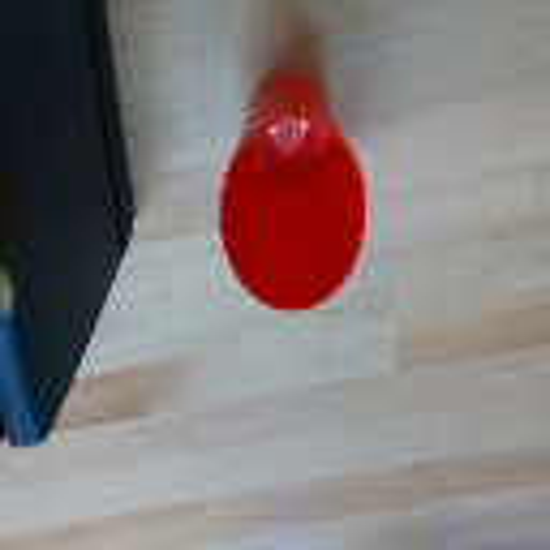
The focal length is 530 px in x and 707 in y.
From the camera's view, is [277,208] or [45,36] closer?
[45,36]

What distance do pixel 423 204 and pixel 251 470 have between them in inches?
7.69

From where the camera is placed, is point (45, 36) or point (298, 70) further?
point (298, 70)

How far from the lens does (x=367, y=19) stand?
29.5cm

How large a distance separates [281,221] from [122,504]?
22.7cm

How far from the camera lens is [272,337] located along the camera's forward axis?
1.186 ft

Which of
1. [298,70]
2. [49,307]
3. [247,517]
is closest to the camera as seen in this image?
[49,307]

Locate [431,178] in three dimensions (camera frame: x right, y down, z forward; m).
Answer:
(0.096, -0.044, 0.327)

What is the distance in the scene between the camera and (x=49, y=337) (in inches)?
8.28

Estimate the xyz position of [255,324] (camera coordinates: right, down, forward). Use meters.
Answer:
(-0.014, 0.026, 0.358)

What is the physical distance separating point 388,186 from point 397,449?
0.156 m

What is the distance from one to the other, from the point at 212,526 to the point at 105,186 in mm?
235

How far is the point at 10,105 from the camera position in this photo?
0.188m

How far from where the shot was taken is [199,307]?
0.355 metres

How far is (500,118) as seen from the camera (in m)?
0.315

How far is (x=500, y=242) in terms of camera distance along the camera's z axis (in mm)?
341

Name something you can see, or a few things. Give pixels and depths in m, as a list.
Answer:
- cup (294, 204): 0.317 m

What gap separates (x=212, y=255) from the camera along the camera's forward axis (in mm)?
342
